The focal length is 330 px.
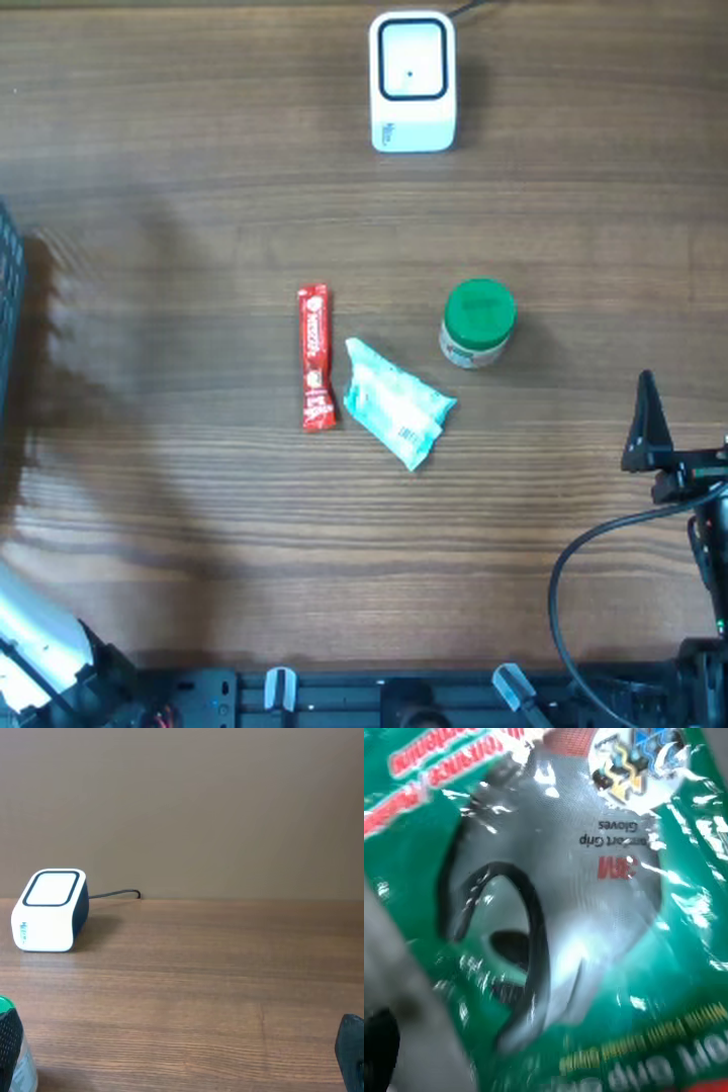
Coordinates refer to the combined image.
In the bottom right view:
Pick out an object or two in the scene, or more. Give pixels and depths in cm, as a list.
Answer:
- green glove packet (628, 901): 11.2 cm

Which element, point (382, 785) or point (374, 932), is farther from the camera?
point (374, 932)

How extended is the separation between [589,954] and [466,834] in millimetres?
60

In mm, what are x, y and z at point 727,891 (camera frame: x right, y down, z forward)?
(63, -6, 109)

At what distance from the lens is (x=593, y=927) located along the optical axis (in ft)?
0.375

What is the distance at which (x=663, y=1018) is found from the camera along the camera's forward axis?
115 mm

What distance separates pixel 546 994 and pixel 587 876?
0.046m

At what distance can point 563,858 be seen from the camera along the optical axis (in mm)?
112

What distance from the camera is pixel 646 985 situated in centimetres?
11.6

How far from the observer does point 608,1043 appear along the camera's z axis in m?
0.121

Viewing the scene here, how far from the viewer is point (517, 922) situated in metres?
0.119

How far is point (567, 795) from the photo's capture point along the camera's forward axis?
110 mm

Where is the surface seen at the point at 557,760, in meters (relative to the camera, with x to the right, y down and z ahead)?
(0.004, -0.049, 0.108)

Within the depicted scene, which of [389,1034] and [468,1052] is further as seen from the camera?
[468,1052]

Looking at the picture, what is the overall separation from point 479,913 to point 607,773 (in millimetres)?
66

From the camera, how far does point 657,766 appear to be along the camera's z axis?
4.09 inches

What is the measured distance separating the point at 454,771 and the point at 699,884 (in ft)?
0.295

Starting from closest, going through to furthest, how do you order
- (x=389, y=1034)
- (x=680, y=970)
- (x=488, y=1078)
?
1. (x=389, y=1034)
2. (x=680, y=970)
3. (x=488, y=1078)
